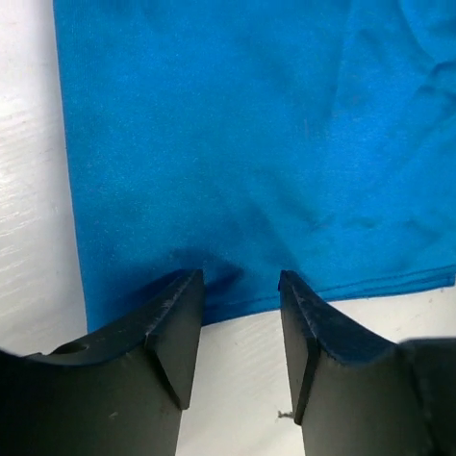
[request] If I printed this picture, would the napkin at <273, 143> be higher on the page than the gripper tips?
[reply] yes
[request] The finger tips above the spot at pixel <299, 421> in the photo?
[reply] yes
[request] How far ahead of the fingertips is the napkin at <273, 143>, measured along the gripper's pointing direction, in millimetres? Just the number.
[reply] 55
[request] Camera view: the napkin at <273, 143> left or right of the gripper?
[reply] right
